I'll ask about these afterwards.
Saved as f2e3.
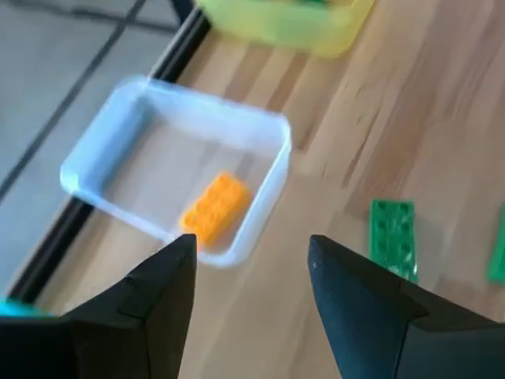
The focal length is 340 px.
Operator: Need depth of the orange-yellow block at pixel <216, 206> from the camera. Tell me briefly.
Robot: The orange-yellow block at pixel <216, 206> sits about 30.1 cm away.
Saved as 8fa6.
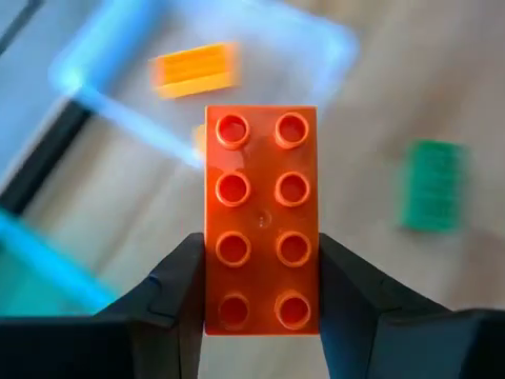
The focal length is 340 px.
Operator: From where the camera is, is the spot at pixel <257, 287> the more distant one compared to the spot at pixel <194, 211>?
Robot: No
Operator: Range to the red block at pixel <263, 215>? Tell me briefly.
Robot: Estimated at 9.3 cm.
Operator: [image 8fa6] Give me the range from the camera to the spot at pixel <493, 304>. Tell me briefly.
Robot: I'd say 23.9 cm.
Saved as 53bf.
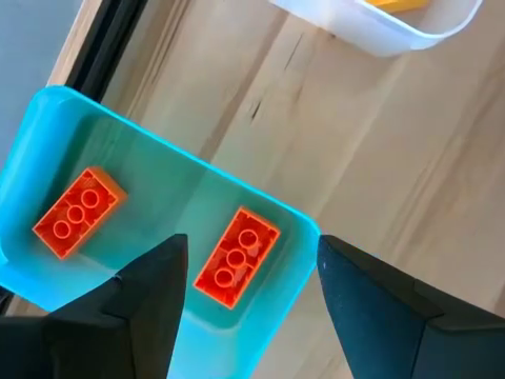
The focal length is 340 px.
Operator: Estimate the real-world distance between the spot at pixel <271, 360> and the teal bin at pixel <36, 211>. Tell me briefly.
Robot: roughly 21.0 cm
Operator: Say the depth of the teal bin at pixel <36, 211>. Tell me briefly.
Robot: Estimated at 23.9 cm.
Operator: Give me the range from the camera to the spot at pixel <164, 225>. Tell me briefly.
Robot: Its depth is about 25.4 cm.
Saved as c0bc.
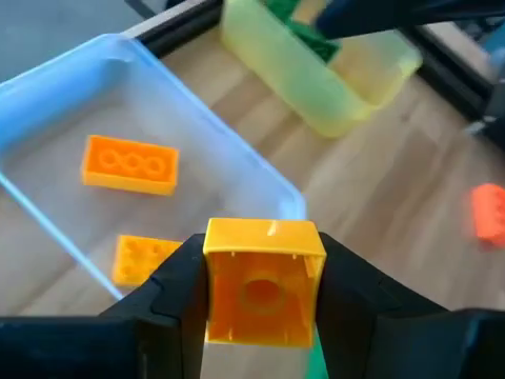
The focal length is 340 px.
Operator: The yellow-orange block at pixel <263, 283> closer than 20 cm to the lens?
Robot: Yes
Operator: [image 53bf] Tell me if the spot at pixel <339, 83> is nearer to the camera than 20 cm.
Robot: No
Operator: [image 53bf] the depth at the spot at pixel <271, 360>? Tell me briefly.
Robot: 26.1 cm from the camera.
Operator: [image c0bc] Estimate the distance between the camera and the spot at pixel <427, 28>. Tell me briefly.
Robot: That's 52.4 cm.
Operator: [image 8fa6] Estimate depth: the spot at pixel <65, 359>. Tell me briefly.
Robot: Estimated at 3.4 cm.
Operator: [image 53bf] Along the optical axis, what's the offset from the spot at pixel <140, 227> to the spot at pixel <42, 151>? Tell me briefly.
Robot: That's about -4.0 cm.
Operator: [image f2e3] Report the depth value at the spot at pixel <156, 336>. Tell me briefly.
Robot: Its depth is about 6.3 cm.
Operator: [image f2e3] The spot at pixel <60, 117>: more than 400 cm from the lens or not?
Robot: No
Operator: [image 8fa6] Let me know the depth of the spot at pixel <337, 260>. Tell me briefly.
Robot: Close to 8.6 cm.
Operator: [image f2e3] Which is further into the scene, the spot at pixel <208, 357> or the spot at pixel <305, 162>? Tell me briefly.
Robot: I'd go with the spot at pixel <305, 162>.
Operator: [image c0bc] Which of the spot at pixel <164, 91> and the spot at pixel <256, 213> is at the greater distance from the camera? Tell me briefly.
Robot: The spot at pixel <256, 213> is further away.
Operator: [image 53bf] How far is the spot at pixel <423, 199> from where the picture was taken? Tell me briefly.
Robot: The camera is 24.6 cm from the spot at pixel <423, 199>.
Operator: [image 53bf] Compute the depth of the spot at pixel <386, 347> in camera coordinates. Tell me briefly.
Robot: It's 7.1 cm away.
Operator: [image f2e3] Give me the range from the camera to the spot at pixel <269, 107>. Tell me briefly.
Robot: The camera is 35.9 cm from the spot at pixel <269, 107>.
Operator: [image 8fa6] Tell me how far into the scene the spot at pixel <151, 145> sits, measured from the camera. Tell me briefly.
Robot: The spot at pixel <151, 145> sits about 29.3 cm away.
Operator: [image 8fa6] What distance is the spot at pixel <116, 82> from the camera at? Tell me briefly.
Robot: Looks like 30.5 cm.
